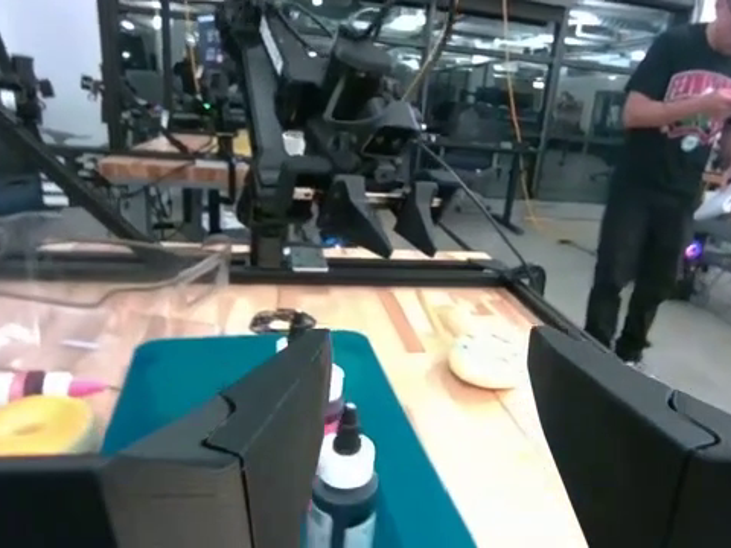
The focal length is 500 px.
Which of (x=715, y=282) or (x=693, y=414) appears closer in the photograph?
(x=693, y=414)

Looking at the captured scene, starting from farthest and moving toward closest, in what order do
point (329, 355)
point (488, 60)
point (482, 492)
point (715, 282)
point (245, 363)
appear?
point (488, 60), point (715, 282), point (245, 363), point (482, 492), point (329, 355)

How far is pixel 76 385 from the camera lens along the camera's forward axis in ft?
1.367

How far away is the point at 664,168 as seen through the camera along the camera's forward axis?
1730 millimetres

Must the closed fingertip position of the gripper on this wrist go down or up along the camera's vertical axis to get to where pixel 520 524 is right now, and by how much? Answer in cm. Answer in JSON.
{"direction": "down", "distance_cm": 15.4}

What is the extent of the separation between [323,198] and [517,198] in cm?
505.1

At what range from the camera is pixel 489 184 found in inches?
197.76

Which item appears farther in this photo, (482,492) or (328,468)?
(482,492)

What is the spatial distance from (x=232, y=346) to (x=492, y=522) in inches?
9.51

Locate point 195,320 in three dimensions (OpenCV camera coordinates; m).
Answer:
(-0.172, 0.047, 0.514)

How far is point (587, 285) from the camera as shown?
3.447m

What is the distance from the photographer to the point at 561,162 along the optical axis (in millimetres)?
5118

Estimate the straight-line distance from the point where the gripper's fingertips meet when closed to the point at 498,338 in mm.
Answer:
452

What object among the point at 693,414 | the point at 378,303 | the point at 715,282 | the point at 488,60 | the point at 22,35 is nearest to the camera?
the point at 693,414

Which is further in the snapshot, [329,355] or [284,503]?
[329,355]

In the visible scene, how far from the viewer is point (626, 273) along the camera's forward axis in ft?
6.380

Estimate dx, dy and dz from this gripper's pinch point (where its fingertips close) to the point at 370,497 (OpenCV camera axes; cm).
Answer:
(-1.4, 9.4, 13.9)

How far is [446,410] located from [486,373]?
60 mm

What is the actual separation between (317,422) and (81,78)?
267.0cm

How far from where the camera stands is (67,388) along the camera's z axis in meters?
0.409

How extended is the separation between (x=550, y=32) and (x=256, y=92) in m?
4.983

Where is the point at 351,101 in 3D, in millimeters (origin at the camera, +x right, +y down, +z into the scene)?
(-13, -168, 479)

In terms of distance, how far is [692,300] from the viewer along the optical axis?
10.681 feet

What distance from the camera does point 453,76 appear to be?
4.717 metres

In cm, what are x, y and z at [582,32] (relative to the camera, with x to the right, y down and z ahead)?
(214.6, -238.6, 469.0)

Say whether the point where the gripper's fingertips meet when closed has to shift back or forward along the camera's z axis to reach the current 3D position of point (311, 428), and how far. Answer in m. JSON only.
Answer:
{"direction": "back", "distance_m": 0.022}

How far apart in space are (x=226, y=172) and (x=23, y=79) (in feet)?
2.022
